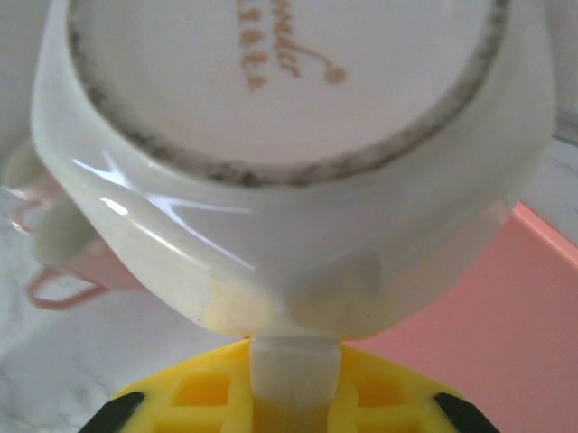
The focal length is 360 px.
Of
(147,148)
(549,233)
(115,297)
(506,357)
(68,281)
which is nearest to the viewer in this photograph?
(147,148)

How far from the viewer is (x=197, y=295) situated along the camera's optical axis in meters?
0.07

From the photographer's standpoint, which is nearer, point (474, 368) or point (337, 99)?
point (337, 99)

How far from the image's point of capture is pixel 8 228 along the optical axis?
51.1cm

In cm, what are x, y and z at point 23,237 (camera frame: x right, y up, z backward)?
(-37.2, -2.6, -49.2)

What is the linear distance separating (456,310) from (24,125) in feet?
2.25

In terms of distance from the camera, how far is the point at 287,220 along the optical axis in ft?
0.18

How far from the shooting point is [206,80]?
0.198 feet

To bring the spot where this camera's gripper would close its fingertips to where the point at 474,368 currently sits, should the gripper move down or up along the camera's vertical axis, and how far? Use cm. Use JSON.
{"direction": "down", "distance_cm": 7.8}

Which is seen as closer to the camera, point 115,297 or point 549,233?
point 549,233

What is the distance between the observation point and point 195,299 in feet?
0.22

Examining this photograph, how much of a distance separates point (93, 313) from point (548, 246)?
456 mm

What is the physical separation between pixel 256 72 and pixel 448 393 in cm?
6.6

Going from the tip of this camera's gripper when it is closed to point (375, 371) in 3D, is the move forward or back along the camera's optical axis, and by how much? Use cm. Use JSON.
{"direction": "back", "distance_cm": 2.1}

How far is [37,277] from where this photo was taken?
0.31m

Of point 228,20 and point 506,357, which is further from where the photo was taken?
point 506,357

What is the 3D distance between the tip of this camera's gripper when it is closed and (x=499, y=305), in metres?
0.26

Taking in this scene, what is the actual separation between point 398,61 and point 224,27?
0.101 ft

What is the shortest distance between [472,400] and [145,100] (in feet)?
0.98

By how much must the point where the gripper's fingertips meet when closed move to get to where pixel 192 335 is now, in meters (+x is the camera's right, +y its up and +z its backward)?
(-0.096, -0.079, -0.257)

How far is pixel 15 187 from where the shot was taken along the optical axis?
0.38 m

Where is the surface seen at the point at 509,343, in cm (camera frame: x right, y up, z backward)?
(16.9, -9.5, -26.9)

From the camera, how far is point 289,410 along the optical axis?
0.07 m

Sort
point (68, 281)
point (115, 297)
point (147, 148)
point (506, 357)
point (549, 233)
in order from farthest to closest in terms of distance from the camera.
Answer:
point (68, 281)
point (115, 297)
point (549, 233)
point (506, 357)
point (147, 148)

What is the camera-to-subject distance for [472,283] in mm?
297

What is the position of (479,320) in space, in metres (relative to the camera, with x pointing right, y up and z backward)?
(0.152, -0.081, -0.282)
